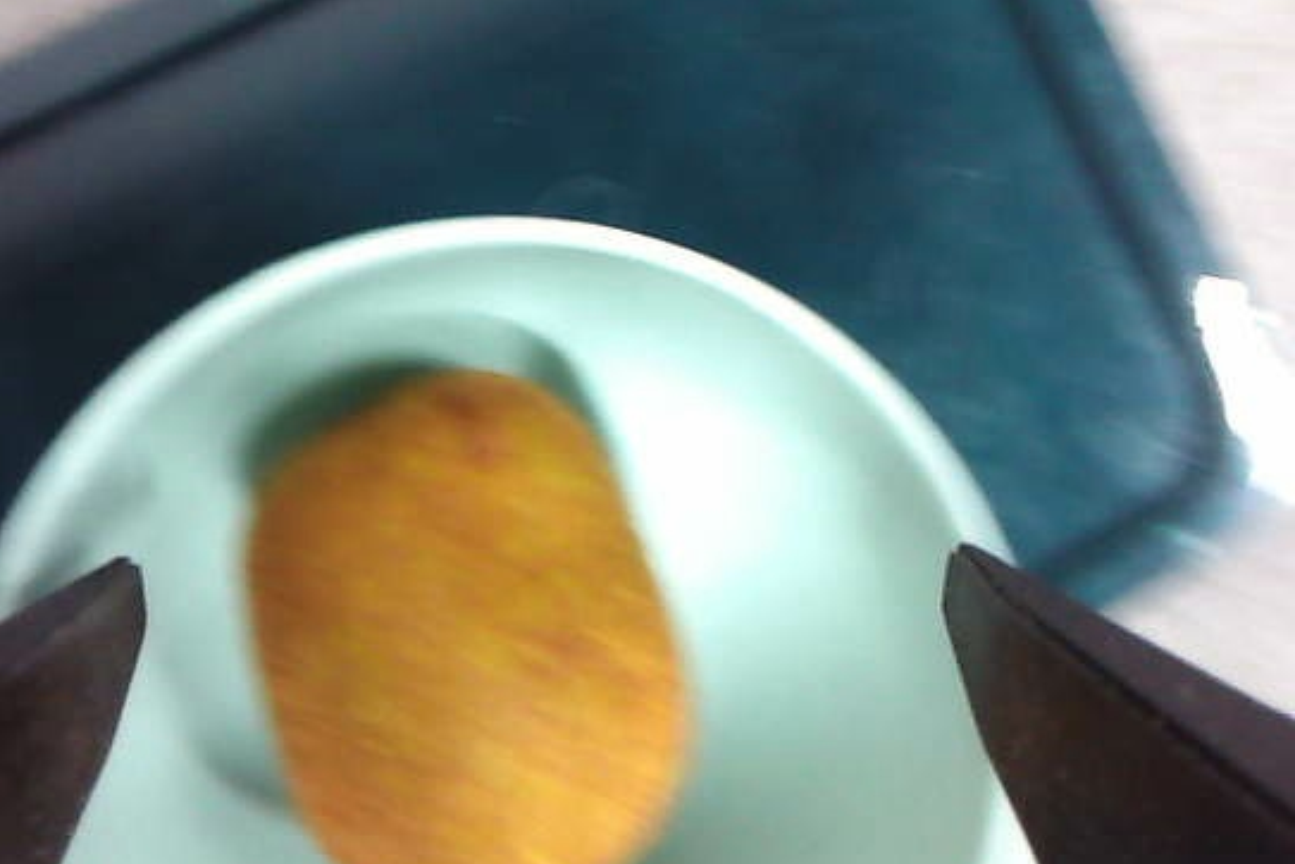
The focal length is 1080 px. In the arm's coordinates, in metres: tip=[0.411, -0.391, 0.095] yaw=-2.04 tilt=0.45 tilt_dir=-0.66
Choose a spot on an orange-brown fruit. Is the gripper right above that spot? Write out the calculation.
Orange-brown fruit: pixel (461, 631)
Where the gripper would land: (546, 562)
Gap right in the image ≈ -0.011 m
Gap up in the image ≈ -0.007 m
Image right, in the arm's axes = (cos(yaw), sin(yaw)) = (cos(-2.04), sin(-2.04)) = (-0.452, -0.892)
Image up, in the arm's axes = (-sin(yaw), cos(yaw)) = (0.892, -0.452)
Move = gap right · image right + gap up · image up = -0.011 · (-0.452, -0.892) + (-0.007) · (0.892, -0.452) = (-0.001, 0.013) m
New position = tip + move = (0.411, -0.391) + (-0.001, 0.013) = (0.410, -0.378) m
Length of the move = √((-0.001)² + 0.013²) = 0.013 m
Lined up (within 0.02 m)? 0.013 < 0.02, so yes
